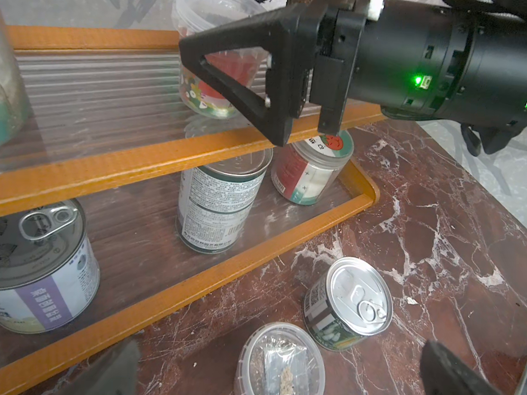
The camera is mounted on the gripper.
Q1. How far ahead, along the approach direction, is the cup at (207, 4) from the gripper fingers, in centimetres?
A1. Roughly 16.6 cm.

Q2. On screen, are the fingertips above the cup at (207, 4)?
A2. No.

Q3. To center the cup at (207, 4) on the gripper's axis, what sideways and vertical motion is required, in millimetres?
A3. Go 46 mm to the left and 106 mm up.

